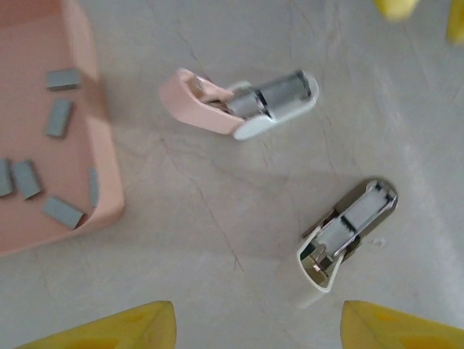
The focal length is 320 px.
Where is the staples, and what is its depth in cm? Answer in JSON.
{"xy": [62, 79], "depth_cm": 22.6}
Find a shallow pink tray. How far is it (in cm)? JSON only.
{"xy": [102, 156], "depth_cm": 19.3}
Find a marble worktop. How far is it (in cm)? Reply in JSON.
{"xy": [205, 270], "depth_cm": 20.8}
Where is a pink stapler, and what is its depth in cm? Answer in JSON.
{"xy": [237, 101], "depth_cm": 20.1}
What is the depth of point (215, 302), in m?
0.205
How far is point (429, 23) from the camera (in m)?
0.224
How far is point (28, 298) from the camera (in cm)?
21.2
